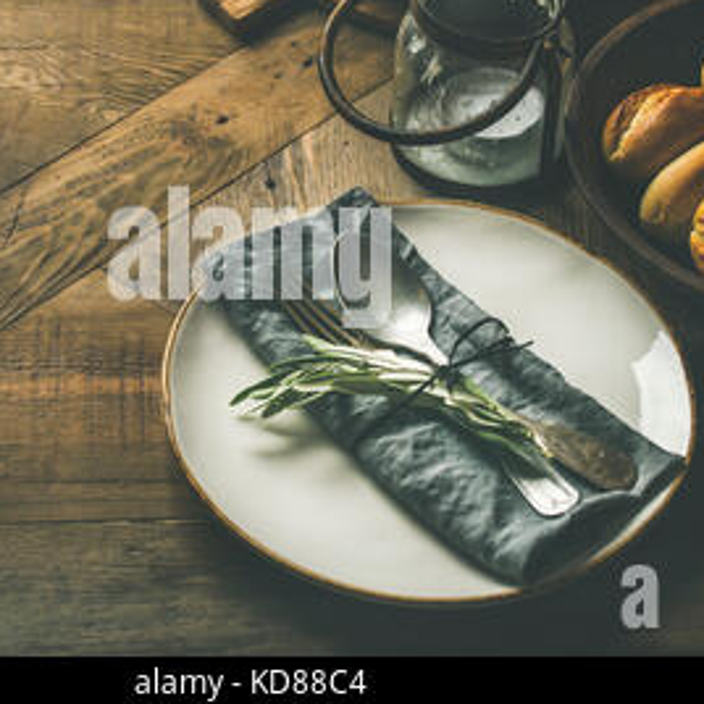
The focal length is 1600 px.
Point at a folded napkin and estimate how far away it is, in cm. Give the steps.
Pixel: (426, 437)
Opposite edges: (227, 248), (600, 542)
Apparent size = √((600 - 227)² + (542 - 248)²) = 475 px
Real size ≈ 24.3 cm
Distance = focal length · real size / apparent size = 1600 · 24.3 / 475 = 81.9 cm
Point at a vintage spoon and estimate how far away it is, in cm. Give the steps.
Pixel: (545, 434)
Opposite edges: (334, 253), (623, 489)
Apparent size = √((623 - 334)² + (489 - 253)²) = 373 px
Real size ≈ 18.9 cm
Distance = focal length · real size / apparent size = 1600 · 18.9 / 373 = 81.1 cm
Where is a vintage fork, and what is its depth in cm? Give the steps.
Pixel: (513, 468)
Opposite edges: (282, 300), (571, 508)
Apparent size = √((571 - 282)² + (508 - 300)²) = 356 px
Real size ≈ 17.9 cm
Distance = focal length · real size / apparent size = 1600 · 17.9 / 356 = 80.4 cm
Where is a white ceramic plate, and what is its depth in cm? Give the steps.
Pixel: (337, 497)
Opposite edges: (206, 497), (658, 313)
Apparent size = √((658 - 206)² + (497 - 313)²) = 488 px
Real size ≈ 25.6 cm
Distance = focal length · real size / apparent size = 1600 · 25.6 / 488 = 83.9 cm
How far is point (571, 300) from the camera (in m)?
0.875
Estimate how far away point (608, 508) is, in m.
0.790
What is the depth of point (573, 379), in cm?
85.3
